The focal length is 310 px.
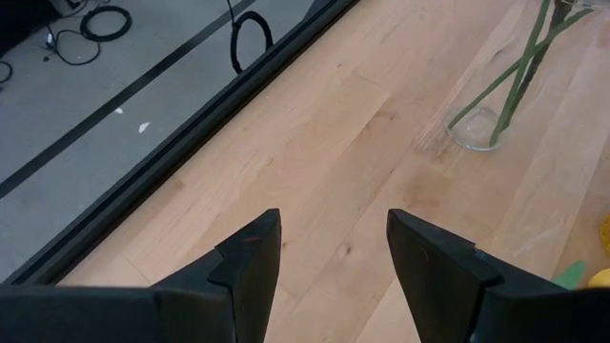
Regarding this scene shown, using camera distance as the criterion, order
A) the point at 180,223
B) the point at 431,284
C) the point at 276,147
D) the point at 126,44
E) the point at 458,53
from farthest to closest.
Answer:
the point at 126,44, the point at 458,53, the point at 276,147, the point at 180,223, the point at 431,284

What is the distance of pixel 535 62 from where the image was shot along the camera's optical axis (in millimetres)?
197

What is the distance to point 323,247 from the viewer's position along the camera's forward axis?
244 millimetres

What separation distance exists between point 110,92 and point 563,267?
1.79m

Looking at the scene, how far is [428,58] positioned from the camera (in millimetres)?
335

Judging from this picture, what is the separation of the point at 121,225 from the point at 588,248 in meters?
0.37

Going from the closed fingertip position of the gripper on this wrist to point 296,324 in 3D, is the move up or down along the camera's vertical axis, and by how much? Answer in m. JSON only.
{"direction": "down", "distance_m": 0.088}

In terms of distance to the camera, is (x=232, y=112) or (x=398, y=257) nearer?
(x=398, y=257)

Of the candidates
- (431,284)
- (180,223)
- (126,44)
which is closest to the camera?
(431,284)

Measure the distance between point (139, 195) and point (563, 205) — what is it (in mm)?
355

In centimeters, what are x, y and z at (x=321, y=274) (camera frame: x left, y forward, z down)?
(-1.1, 23.4, 7.6)

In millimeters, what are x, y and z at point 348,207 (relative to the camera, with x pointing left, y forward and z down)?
(-34, 259, 27)

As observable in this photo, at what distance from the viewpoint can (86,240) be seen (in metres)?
0.24

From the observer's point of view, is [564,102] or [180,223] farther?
[564,102]

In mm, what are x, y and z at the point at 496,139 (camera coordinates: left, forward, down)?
(-171, 278, -32)

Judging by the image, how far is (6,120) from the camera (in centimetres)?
145.0

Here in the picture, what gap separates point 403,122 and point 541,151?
0.12 metres

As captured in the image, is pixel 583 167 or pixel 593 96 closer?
pixel 583 167

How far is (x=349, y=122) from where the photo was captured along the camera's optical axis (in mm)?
299

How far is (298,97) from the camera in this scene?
31.5cm

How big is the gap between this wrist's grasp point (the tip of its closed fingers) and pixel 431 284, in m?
0.04

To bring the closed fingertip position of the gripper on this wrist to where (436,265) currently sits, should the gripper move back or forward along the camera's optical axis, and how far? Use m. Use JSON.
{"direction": "back", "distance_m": 0.035}

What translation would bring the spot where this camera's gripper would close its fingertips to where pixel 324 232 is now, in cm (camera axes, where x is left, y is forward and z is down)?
(-0.4, 14.0, 2.8)

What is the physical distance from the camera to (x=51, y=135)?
4.591 feet

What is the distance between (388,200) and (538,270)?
4.76 inches

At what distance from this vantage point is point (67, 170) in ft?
4.31

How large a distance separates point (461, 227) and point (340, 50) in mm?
224
